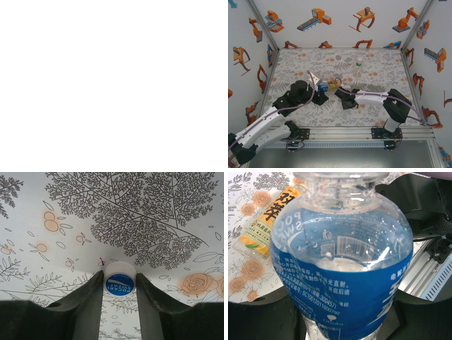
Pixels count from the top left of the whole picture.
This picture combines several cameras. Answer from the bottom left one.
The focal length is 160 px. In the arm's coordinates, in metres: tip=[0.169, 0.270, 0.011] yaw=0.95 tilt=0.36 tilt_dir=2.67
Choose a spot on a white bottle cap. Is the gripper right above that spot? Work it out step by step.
White bottle cap: at (119, 278)
Spot straight below the gripper: (119, 275)
Gap right in the picture ~ 0.001 m
Gap up in the picture ~ 0.006 m
Picture right, in the arm's axes = (cos(yaw), sin(yaw)) = (cos(0.95), sin(0.95)) = (0.582, 0.813)
Picture up, in the arm's axes = (-sin(yaw), cos(yaw)) = (-0.813, 0.582)
Move = gap right * picture right + gap up * picture up = 0.001 * (0.582, 0.813) + 0.006 * (-0.813, 0.582) = (-0.004, 0.004) m
Target = tip + move = (0.169, 0.270) + (-0.004, 0.004) = (0.165, 0.274) m
Length of the move = sqrt((-0.004)**2 + 0.004**2) = 0.006 m
Lined up (within 0.02 m)? 0.006 < 0.02, so yes
